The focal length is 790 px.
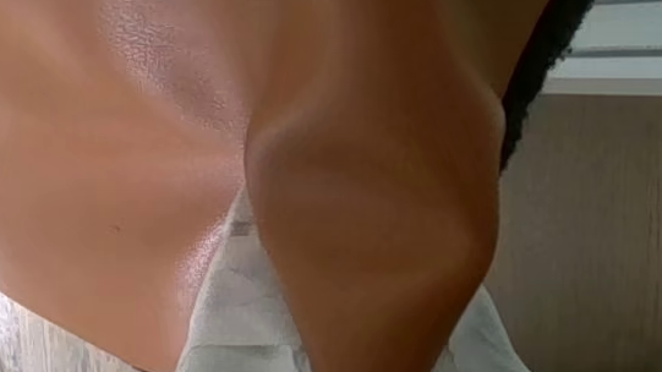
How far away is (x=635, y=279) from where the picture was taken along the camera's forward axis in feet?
2.30

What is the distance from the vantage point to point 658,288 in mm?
688

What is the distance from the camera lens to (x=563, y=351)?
2.452ft

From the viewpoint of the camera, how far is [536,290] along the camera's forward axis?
0.76m

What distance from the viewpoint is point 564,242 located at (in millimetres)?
738

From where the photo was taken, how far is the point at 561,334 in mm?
748

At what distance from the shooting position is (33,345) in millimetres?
1432
